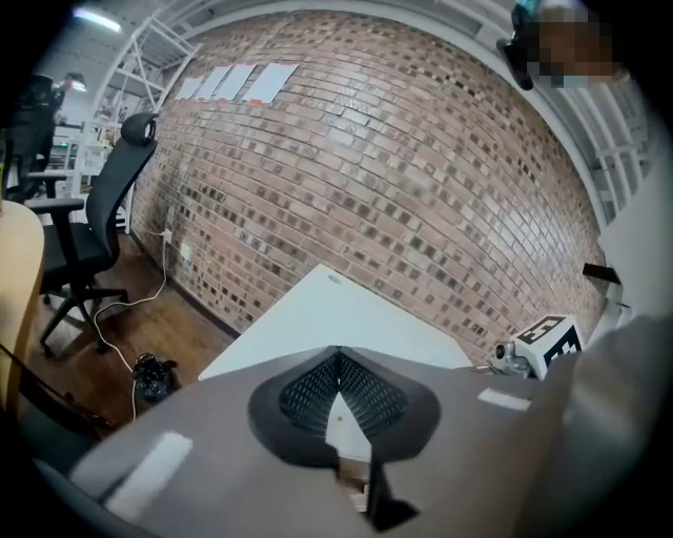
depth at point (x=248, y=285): 78.1 cm
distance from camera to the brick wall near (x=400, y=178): 57.4 cm
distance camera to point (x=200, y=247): 77.5 cm
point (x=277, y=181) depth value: 63.9 cm
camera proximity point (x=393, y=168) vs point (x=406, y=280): Point (x=393, y=168)
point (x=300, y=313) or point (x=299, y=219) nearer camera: Point (x=300, y=313)
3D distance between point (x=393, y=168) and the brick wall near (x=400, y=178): 4.7 cm
